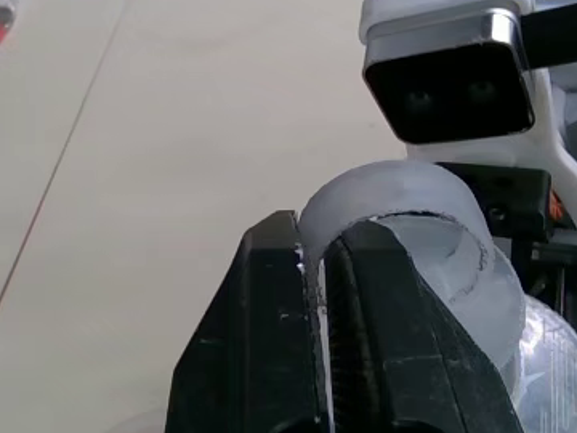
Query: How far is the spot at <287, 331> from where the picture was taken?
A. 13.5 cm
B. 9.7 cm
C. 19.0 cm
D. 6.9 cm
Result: D
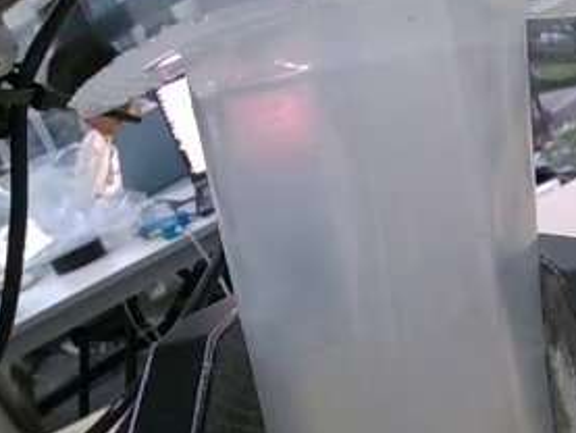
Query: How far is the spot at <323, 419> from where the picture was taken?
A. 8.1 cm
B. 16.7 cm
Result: A
